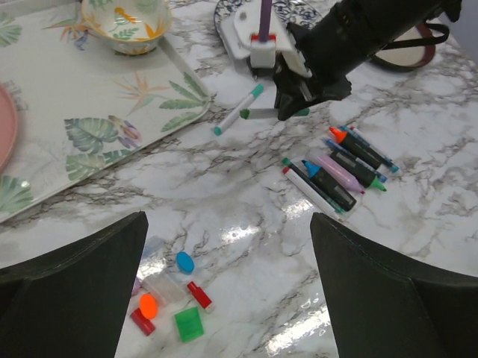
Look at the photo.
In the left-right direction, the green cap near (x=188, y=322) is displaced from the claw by 5.2 cm to the left.
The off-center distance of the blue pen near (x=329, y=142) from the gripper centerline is 14.8 cm to the right.
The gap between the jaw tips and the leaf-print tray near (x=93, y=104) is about 34.8 cm.
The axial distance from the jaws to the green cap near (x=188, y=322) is 0.6 cm.
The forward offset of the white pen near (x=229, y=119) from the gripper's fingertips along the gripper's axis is 27.3 cm.
